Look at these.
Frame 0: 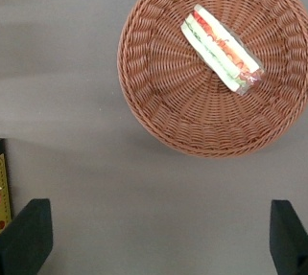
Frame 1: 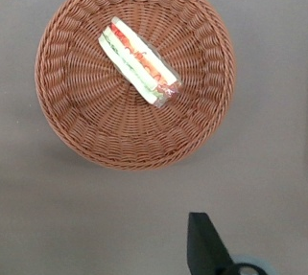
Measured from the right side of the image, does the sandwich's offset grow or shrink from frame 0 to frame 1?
Grow.
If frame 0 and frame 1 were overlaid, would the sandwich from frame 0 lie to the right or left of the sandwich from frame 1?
Right.
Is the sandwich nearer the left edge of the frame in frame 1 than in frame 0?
Yes.
